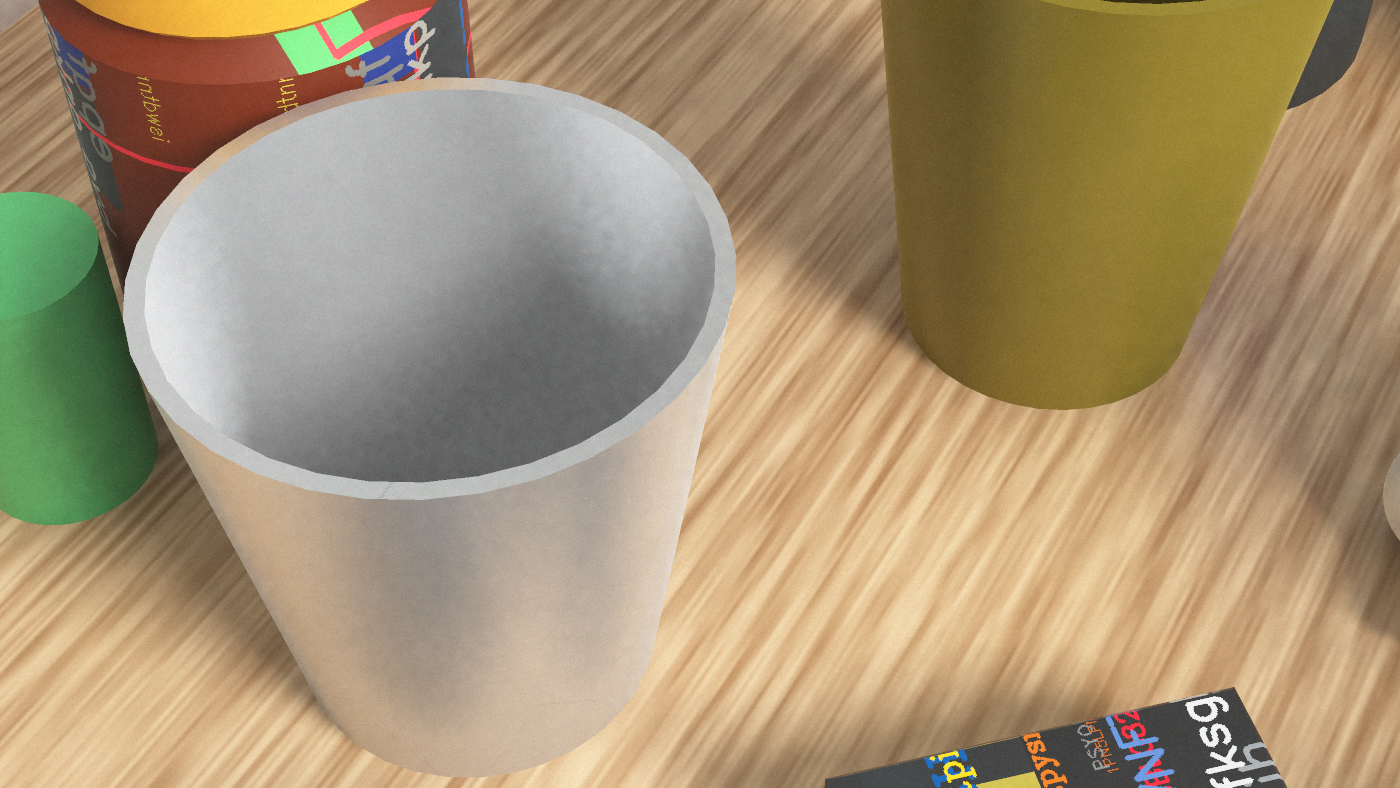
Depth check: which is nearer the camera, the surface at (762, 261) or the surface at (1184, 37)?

The surface at (1184, 37).

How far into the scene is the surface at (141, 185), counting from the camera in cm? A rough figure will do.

34 cm.

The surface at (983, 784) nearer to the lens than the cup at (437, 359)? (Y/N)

Y.

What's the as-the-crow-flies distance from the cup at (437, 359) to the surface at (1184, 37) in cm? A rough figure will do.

14 cm.

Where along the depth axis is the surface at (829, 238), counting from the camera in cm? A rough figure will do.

43 cm.

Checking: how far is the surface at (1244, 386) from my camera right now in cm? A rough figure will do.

40 cm.

